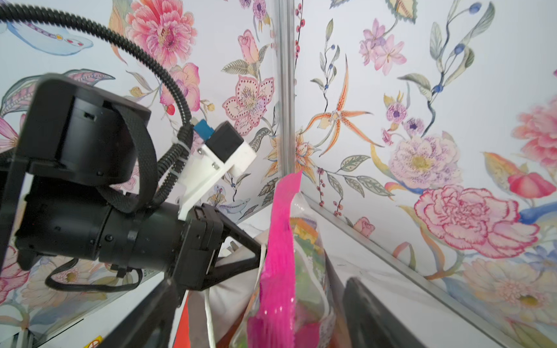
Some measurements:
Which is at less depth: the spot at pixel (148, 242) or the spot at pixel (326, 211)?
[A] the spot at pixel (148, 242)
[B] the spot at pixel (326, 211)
[A] the spot at pixel (148, 242)

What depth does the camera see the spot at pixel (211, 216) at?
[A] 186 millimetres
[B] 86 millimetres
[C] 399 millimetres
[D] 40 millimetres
[A] 186 millimetres

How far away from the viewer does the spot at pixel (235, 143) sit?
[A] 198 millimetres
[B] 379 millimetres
[A] 198 millimetres

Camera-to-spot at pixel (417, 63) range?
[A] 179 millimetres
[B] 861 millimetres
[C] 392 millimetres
[C] 392 millimetres

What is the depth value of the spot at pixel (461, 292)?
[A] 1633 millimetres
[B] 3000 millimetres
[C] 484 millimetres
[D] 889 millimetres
[C] 484 millimetres

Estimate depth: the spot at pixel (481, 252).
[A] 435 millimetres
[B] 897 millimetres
[A] 435 millimetres

